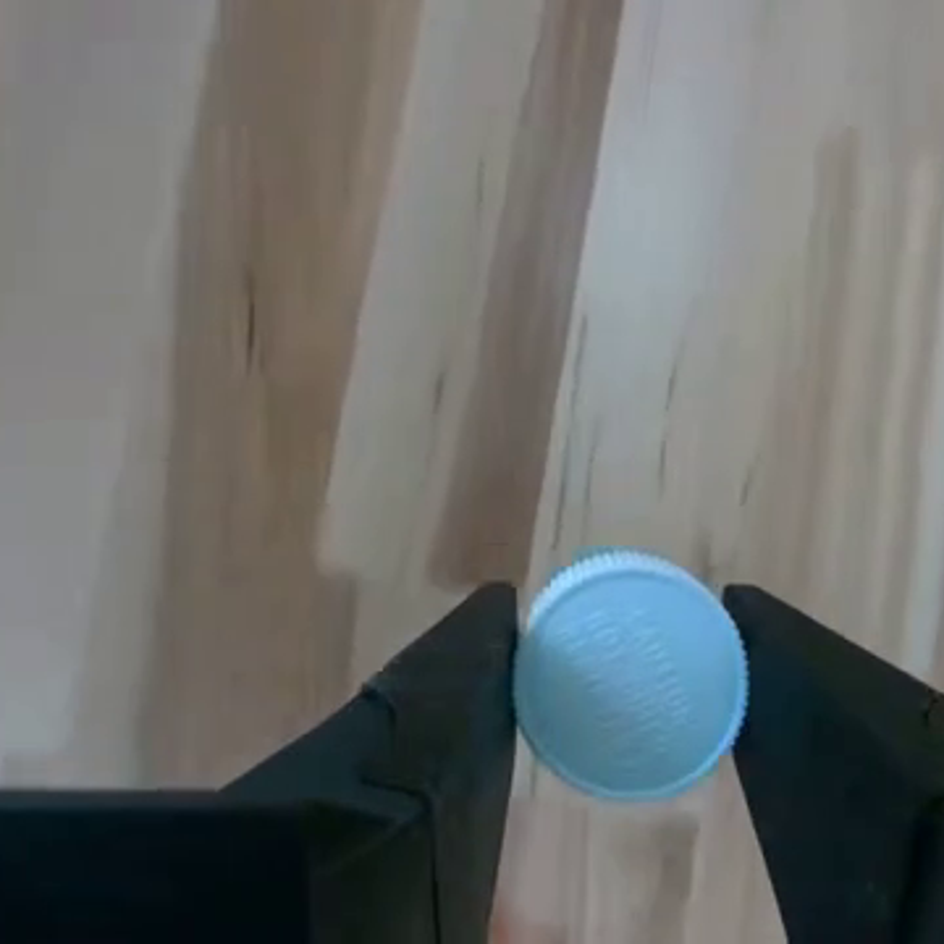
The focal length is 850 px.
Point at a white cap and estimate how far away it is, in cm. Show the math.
Location: (630, 656)
Opposite edges: (597, 796), (666, 562)
Apparent size = sqrt((666 - 597)^2 + (796 - 562)^2) = 244 px
Actual size ≈ 2.6 cm
Depth = focal length * actual size / apparent size = 850 * 2.6 / 244 = 9.1 cm
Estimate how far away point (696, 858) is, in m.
0.18
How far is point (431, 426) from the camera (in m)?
0.18
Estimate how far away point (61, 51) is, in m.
0.19
